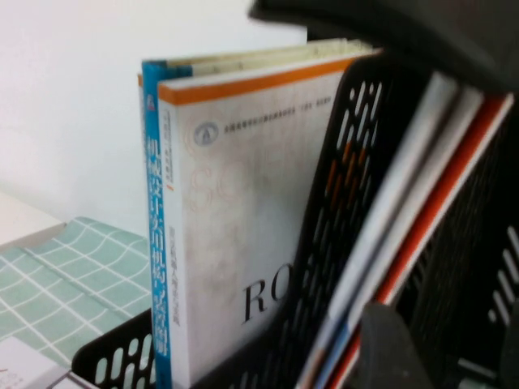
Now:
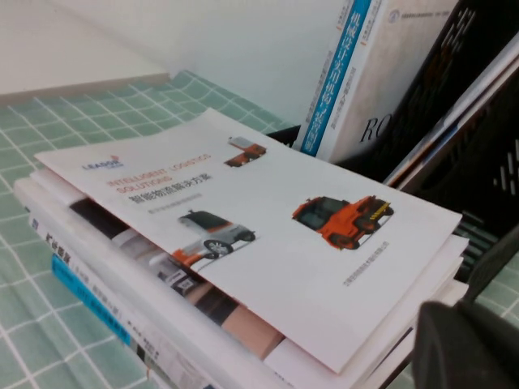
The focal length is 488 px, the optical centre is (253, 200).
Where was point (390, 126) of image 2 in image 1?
[293, 280]
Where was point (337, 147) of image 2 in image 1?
[197, 351]
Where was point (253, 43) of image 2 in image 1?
[140, 173]
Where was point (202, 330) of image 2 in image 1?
out of view
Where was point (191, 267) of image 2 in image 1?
out of view
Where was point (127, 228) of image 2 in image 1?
out of view
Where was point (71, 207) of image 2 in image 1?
out of view
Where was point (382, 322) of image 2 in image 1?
out of view
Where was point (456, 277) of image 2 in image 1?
out of view
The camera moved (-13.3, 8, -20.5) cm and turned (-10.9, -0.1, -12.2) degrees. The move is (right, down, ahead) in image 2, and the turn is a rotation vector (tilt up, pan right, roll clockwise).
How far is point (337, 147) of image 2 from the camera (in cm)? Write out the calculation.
In image 1: (197, 351)
Lens distortion: small
Without the rotation = (197, 351) rotated by (10.9, 0.1, 12.2) degrees = (180, 240)
Shift in x = 180 - 337 = -157 px
Pixels from centre = 180 - 253 = -73 px
Depth = (focal length * move right - pixels from centre * move ahead) / shift = (488 * (-13.3) - (-73) * (-20.5)) / (-157) = (-6490.4 - 1496.5) / (-157) = -7986.9 / (-157) = 50.9 cm
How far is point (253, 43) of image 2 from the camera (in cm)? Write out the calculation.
In image 1: (140, 173)
Lens distortion: small
Without the rotation = (140, 173) rotated by (10.9, 0.1, 12.2) degrees = (156, 54)
Shift in x = 156 - 253 = -97 px
Pixels from centre = 156 - 253 = -97 px
Depth = (focal length * move right - pixels from centre * move ahead) / shift = (488 * (-13.3) - (-97) * (-20.5)) / (-97) = (-6490.4 - 1988.5) / (-97) = -8478.9 / (-97) = 87.4 cm
